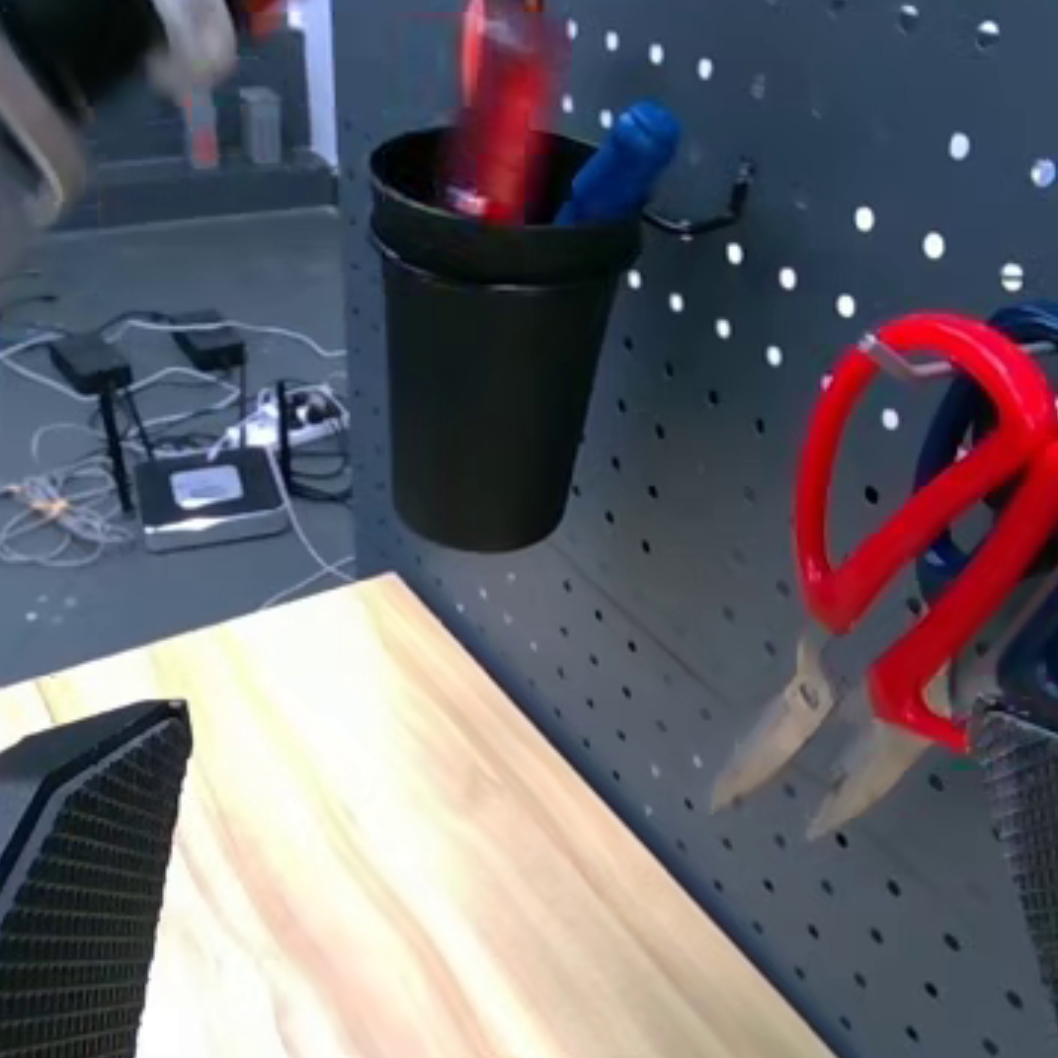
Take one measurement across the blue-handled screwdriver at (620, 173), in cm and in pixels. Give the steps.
Physical size ≈ 3.3 cm
Edge pixels: (591, 224), (660, 106)
Size in pixels = sqrt((660 - 591)^2 + (224 - 106)^2) = 137 px
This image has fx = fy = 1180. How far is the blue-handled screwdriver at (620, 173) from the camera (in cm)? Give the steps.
Depth = focal length * physical size / size in pixels = 1180 * 3.3 / 137 = 28.4 cm
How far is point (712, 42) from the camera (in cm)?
32.1
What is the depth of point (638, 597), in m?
0.443
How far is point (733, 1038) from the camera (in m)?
0.412
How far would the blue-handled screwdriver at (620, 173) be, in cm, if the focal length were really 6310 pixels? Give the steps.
Depth = focal length * physical size / size in pixels = 6310 * 3.3 / 137 = 152.0 cm
